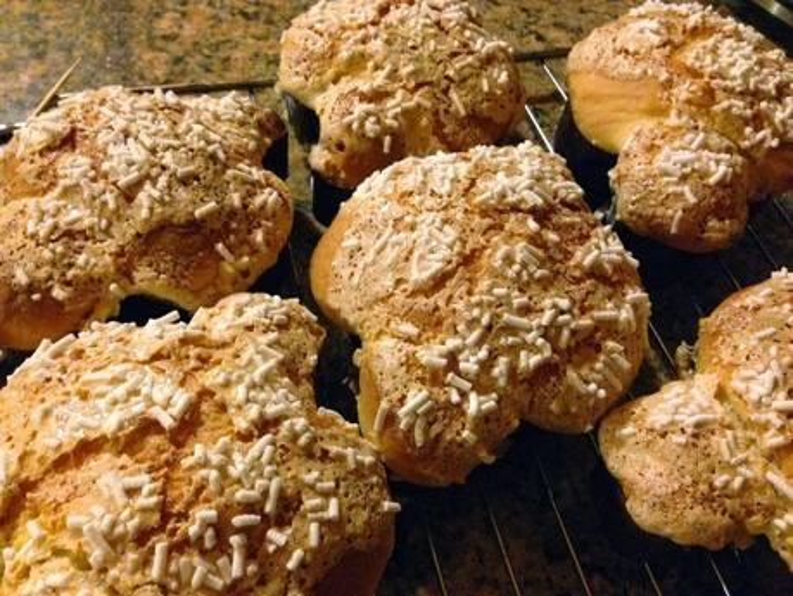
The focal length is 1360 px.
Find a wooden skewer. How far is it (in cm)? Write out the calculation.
Location: (56, 88)
Edge pixels: (31, 116), (82, 57)
Size in pixels = √((82 − 31)² + (116 − 57)²) = 78 px
True size ≈ 2.8 cm
Distance from the camera = focal length × true size / size in pixels = 1360 × 2.8 / 78 = 48.8 cm
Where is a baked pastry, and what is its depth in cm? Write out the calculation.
Location: (477, 306)
Edge pixels: (415, 158), (543, 427)
Size in pixels = √((543 − 415)² + (427 − 158)²) = 298 px
True size ≈ 9.5 cm
Distance from the camera = focal length × true size / size in pixels = 1360 × 9.5 / 298 = 43.4 cm
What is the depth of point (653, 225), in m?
0.48
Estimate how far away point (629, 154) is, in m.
0.49
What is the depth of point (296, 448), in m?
0.40
